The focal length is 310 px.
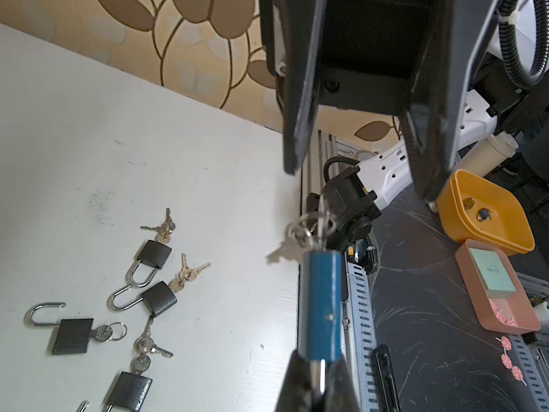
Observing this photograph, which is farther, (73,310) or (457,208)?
(457,208)

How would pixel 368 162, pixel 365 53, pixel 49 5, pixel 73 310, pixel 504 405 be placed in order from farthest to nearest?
1. pixel 49 5
2. pixel 504 405
3. pixel 368 162
4. pixel 73 310
5. pixel 365 53

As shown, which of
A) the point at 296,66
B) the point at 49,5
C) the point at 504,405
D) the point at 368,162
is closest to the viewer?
the point at 296,66

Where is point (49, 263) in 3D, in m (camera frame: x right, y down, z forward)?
(-0.253, 0.061, 0.403)

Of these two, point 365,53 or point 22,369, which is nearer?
point 365,53

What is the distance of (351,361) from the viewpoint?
0.445 metres

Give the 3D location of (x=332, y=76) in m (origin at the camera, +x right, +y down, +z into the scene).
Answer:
(0.028, -0.057, 0.143)

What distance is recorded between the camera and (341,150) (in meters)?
0.744

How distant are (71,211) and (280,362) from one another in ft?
1.067

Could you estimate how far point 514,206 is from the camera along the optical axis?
28.50 inches

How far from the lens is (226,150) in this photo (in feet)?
1.986

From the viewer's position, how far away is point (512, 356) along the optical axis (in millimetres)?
550

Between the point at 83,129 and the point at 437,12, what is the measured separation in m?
0.548

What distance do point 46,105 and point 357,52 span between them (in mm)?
551

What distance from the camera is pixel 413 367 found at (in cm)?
47.1

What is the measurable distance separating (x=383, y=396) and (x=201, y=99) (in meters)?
0.652

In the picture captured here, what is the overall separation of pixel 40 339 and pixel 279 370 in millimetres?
257

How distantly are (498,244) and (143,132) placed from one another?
0.761 m

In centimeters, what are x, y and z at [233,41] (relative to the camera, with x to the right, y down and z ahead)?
(-7.8, -31.3, 64.1)

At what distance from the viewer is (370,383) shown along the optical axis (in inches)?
17.12

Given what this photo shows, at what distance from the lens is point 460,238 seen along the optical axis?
66.0 centimetres

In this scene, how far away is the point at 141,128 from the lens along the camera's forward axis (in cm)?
56.6

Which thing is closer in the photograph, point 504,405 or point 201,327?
point 201,327
